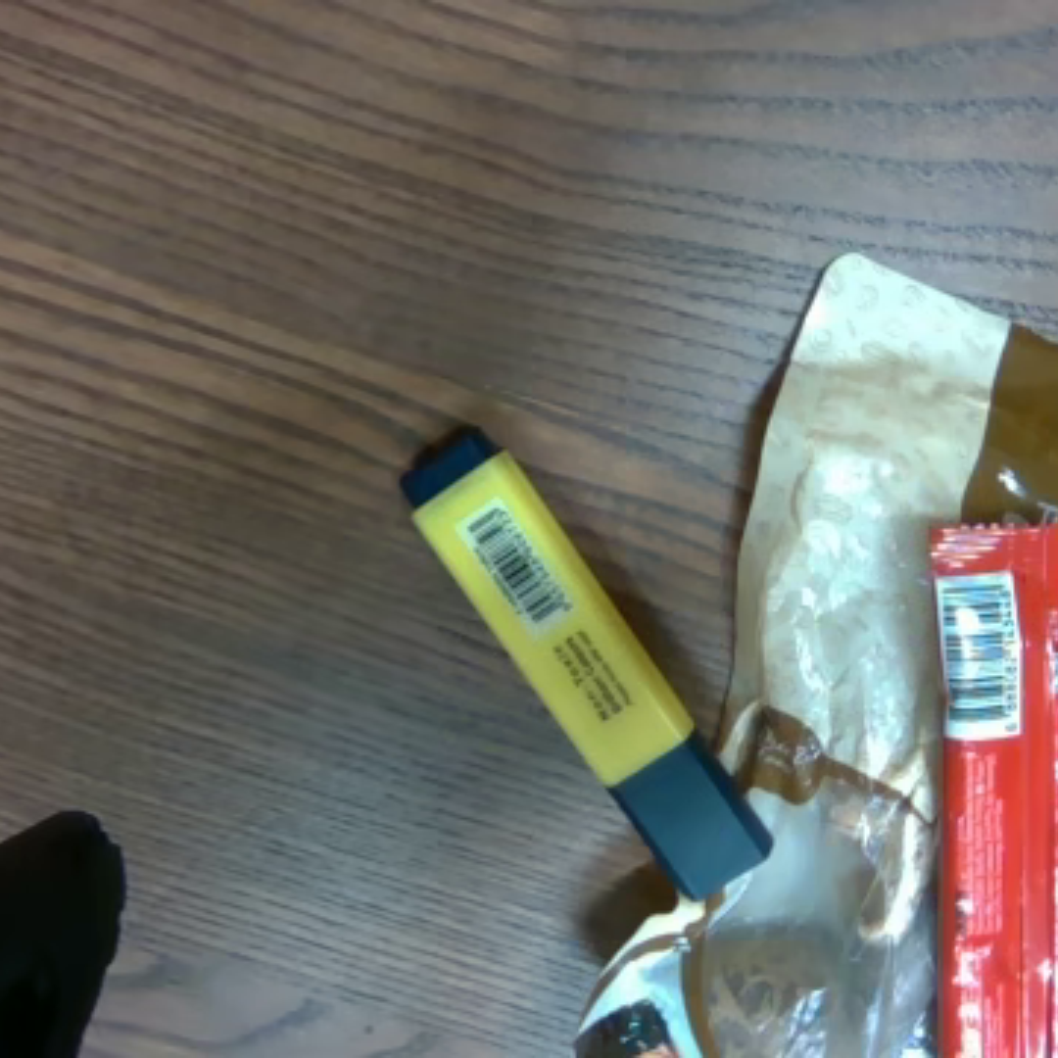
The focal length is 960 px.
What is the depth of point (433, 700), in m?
0.229
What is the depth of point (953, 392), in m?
0.206
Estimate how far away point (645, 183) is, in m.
0.206
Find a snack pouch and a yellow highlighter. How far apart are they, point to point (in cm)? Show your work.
Snack pouch: at (950, 421), depth ≈ 20.2 cm
Yellow highlighter: at (486, 524), depth ≈ 20.4 cm
Offset in the image plane ≈ 10.1 cm
Depth offset = 20.4 - 20.2 = 0.2 cm
Straight-line distance = sqrt(offset in the image plane^2 + depth offset^2) = sqrt(10.1^2 + 0.2^2) = 10.1 cm
